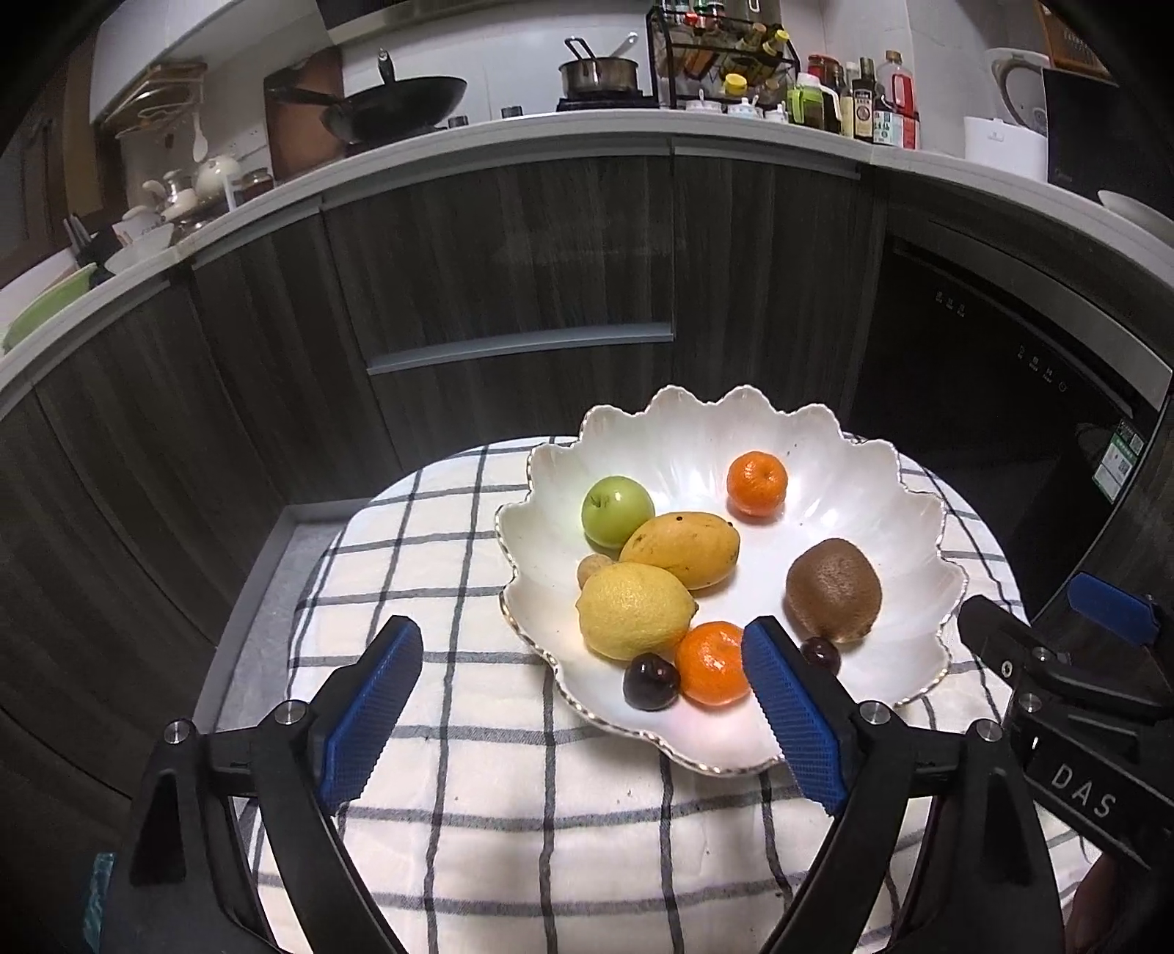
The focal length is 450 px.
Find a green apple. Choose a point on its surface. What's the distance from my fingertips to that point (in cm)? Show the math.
Where the fingertips would meet: pixel (580, 616), depth: about 13.1 cm
Green apple: pixel (619, 508), depth: about 28.8 cm
Forward = object depth - fingertip depth = 28.8 - 13.1 = 15.7 cm
Right of the fingertips: about 2.5 cm
Down from the fingertips: about -2.9 cm
Straight-line distance = sqrt(forward^2 + right^2 + down^2) = sqrt(15.7^2 + 2.5^2 + (-2.9)^2) = 16.2 cm
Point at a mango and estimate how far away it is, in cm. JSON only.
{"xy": [682, 549], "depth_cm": 26.2}
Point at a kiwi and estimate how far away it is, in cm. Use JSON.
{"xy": [833, 589], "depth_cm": 22.2}
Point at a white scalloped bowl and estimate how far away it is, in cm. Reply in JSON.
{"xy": [866, 470], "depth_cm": 28.8}
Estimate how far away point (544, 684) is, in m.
0.25
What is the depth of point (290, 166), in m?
0.84
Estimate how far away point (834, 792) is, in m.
0.06
